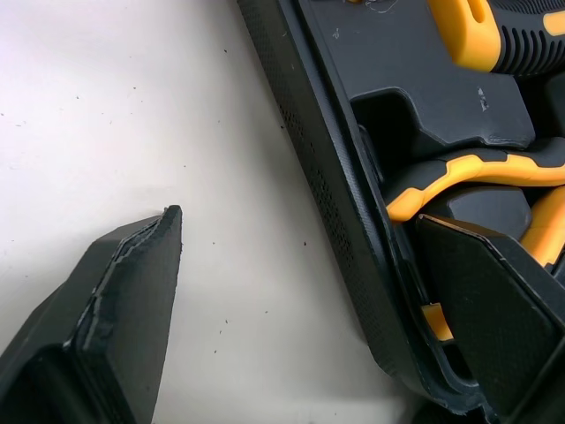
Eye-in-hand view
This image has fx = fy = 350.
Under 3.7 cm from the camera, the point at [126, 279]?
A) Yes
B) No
B

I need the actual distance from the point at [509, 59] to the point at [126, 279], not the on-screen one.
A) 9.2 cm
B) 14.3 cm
B

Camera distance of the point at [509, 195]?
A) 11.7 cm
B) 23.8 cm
A

